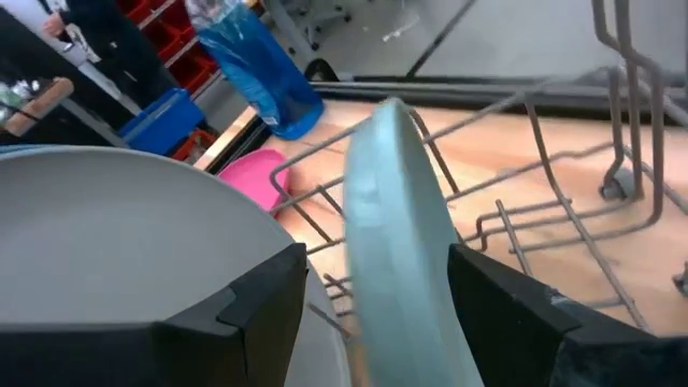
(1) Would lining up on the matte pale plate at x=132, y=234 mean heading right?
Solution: no
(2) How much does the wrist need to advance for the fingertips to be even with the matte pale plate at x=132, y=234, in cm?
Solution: 9.1 centimetres
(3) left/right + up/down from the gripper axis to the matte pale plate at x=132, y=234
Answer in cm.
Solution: 14.0 centimetres left, 4.1 centimetres down
